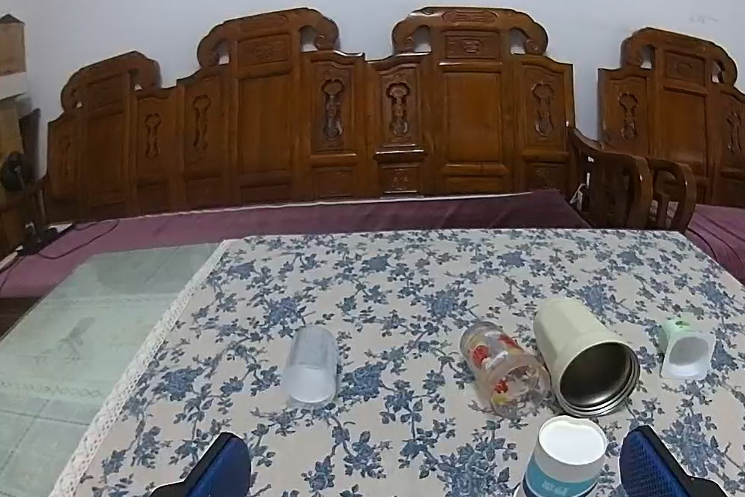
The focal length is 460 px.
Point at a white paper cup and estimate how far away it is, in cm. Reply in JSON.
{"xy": [556, 493], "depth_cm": 31.2}
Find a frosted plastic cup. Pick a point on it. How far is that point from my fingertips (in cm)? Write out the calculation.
Where the fingertips would meet: pixel (435, 423), depth ≈ 13.1 cm
Frosted plastic cup: pixel (310, 375), depth ≈ 45.8 cm
Forward = object depth − fingertip depth = 45.8 − 13.1 = 32.7 cm
Right of the fingertips ≈ -12.9 cm
Down from the fingertips ≈ 3.9 cm
Distance = √(forward² + right² + down²) = √(32.7² + (-12.9)² + 3.9²) = 35.4 cm
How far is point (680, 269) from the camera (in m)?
0.77
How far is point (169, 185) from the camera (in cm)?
145.1
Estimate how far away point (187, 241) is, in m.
1.19
